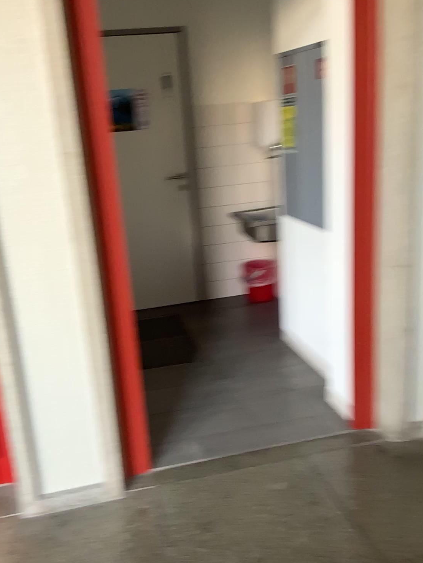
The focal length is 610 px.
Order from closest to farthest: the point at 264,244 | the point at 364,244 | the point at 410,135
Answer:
1. the point at 410,135
2. the point at 364,244
3. the point at 264,244

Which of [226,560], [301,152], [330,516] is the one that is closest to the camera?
[226,560]

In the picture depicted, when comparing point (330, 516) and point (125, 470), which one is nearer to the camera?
point (330, 516)

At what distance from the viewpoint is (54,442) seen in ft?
7.83

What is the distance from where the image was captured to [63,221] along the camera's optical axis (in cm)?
218

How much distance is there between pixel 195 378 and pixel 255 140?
2088mm

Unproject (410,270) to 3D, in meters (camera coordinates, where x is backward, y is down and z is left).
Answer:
(-2.56, -0.05, -0.83)

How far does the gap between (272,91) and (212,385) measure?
2.32 m

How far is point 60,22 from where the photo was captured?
2.00m

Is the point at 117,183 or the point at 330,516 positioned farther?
the point at 117,183

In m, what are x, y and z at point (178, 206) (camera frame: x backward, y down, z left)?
(-4.73, -0.58, 0.26)

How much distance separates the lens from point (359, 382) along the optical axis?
9.18 feet

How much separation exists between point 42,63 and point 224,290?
10.2 ft

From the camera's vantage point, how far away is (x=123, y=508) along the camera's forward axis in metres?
2.38

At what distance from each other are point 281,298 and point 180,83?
1.76 meters

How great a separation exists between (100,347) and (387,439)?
1.37 meters

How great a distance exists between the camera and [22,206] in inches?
84.3

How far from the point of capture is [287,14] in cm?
348

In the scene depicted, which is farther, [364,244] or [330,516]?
[364,244]

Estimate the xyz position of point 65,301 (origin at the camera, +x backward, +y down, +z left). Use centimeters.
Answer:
(-226, 8, 54)

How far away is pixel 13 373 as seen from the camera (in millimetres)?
2263

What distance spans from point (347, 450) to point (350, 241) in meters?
0.92

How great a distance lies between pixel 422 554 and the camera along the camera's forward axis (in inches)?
80.3
